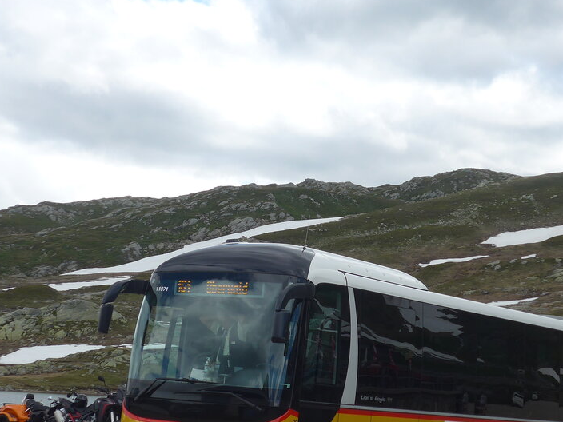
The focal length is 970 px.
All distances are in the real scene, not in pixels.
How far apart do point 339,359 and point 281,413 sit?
4.29ft

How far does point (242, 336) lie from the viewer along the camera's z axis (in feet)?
44.2

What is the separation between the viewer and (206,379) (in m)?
13.4

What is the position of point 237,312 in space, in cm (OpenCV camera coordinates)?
(-62, 143, 1368)

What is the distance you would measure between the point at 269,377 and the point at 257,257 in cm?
190

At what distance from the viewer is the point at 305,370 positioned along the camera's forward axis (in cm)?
1326

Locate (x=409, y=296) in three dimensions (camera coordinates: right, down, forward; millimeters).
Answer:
(2028, 1370, 15384)

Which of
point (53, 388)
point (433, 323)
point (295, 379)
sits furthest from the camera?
point (53, 388)

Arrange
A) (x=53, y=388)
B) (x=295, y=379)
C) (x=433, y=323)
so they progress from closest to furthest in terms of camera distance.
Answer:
(x=295, y=379), (x=433, y=323), (x=53, y=388)

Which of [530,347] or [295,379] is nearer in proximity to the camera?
[295,379]

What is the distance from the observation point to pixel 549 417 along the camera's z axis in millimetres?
18241

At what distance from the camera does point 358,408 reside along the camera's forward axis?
1390cm

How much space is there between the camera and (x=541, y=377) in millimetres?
18023

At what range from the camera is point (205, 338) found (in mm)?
13668

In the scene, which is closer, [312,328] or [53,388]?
[312,328]

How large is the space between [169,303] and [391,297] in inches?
134

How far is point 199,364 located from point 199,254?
1935 mm

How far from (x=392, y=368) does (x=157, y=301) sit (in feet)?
12.0

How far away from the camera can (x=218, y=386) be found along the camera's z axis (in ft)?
43.5

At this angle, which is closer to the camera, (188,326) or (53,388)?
(188,326)

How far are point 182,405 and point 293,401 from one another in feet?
5.22

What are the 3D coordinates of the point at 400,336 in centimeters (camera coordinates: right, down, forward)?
(183, 193, 1487)

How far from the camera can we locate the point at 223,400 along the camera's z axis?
43.2ft
